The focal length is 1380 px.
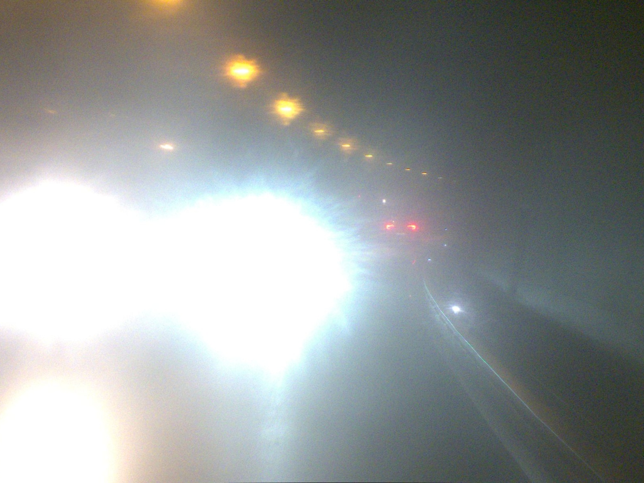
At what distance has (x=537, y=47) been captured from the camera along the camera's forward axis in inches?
792

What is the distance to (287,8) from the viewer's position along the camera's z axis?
23143 mm

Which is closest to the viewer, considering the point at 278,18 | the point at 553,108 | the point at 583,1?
the point at 583,1

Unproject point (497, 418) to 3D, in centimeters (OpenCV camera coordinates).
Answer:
(140, 140, 1099)

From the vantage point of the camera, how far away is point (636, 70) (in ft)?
45.5

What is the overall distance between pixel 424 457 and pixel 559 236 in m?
11.6

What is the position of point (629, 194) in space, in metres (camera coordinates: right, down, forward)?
(3.32, -0.50, 14.85)

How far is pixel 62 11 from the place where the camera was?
23168 millimetres

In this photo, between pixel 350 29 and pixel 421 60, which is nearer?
pixel 350 29

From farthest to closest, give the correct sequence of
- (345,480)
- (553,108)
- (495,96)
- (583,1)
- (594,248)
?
1. (495,96)
2. (553,108)
3. (594,248)
4. (583,1)
5. (345,480)

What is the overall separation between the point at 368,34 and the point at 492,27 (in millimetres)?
3848

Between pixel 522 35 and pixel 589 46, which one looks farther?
pixel 522 35

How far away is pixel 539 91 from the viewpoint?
2139 centimetres

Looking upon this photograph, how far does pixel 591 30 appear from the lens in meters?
15.8

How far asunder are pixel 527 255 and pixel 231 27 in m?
6.92

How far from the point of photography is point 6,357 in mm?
15751

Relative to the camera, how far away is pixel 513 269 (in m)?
26.2

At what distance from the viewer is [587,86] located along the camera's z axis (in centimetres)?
1705

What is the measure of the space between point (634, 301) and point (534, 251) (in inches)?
400

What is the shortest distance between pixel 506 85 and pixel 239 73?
8.07 meters

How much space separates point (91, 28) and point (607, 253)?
12684 mm

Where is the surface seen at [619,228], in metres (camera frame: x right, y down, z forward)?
(3.26, -0.14, 15.06)

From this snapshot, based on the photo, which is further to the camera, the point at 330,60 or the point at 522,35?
the point at 330,60
